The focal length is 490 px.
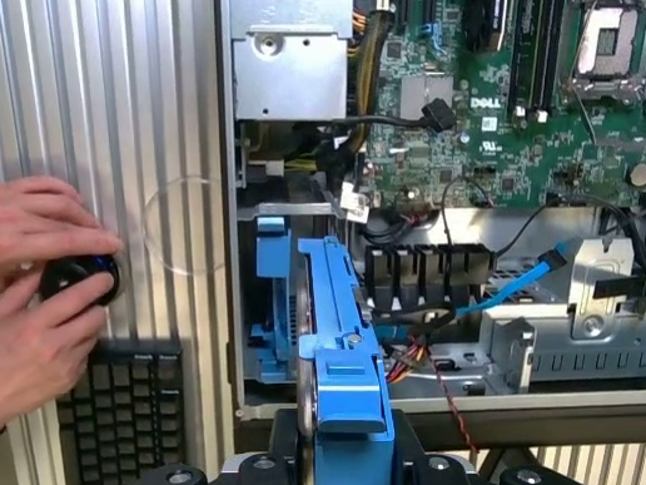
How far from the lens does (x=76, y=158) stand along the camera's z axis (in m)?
0.437

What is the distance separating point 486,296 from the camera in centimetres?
42.3

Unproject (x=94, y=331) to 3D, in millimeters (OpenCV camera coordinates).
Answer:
(-195, 76, 411)

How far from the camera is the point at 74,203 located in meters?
0.419

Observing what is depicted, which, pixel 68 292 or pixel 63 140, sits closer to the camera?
pixel 68 292

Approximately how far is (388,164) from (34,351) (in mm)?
331

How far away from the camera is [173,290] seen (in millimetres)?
479

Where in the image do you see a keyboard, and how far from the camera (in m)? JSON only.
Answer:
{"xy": [128, 415], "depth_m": 0.472}

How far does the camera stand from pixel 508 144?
17.58 inches

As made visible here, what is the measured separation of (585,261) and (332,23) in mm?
273

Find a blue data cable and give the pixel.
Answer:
(518,282)

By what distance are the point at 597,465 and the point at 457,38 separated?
0.513 metres

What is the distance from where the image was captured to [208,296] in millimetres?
483

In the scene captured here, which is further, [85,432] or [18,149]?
[85,432]

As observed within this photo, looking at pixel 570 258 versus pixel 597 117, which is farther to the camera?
pixel 597 117

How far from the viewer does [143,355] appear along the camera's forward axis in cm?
47.1

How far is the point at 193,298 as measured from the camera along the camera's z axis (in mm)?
483

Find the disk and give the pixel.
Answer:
(342, 347)

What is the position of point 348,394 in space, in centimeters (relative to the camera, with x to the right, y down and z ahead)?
(0.6, 3.6, 11.8)

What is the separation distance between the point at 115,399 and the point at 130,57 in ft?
1.042
